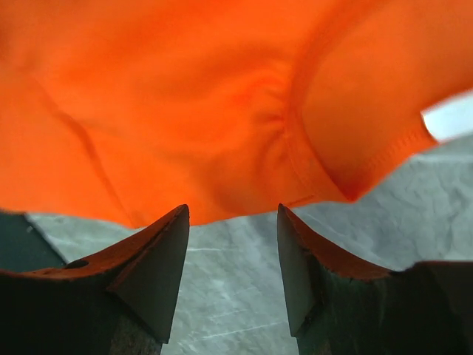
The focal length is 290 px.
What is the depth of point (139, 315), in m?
0.08
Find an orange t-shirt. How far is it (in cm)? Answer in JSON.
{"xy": [229, 109], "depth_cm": 15.0}
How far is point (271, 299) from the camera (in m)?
0.23
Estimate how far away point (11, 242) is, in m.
0.26
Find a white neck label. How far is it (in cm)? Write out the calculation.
Position in the image: (448, 120)
Endpoints: (446, 100), (458, 137)
Size in the image = sqrt((458 - 446)^2 + (137 - 100)^2) = 39 px
True size ≈ 2.0 cm
Depth = focal length * true size / size in the image = 290 * 2.0 / 39 = 14.9 cm
